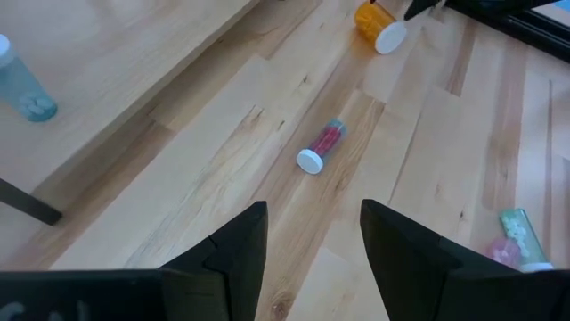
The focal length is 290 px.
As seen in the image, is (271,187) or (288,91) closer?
(271,187)

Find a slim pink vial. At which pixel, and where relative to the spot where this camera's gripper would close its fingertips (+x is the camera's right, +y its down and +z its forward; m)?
(322,145), offset (0.025, -0.037, 0.183)

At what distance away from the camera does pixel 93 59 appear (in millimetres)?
258

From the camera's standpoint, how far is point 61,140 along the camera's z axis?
0.217 meters

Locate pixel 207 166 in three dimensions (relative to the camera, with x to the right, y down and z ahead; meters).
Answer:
(-0.078, 0.003, 0.279)

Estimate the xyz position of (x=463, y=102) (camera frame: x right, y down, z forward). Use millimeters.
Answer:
(240, -84, 391)

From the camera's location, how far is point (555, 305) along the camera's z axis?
0.037 metres

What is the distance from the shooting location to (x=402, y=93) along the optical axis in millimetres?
377

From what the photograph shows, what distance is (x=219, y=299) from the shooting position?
0.182ft

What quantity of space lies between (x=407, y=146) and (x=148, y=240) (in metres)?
0.285

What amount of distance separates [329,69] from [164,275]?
0.371m

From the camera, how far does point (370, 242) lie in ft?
0.313

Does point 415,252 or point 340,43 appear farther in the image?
point 340,43

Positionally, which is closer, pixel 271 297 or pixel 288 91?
pixel 271 297

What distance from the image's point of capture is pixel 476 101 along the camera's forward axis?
0.397 m

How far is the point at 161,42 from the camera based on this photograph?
0.927 ft

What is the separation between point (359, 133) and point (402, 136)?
54 millimetres

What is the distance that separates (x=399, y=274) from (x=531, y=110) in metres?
0.472
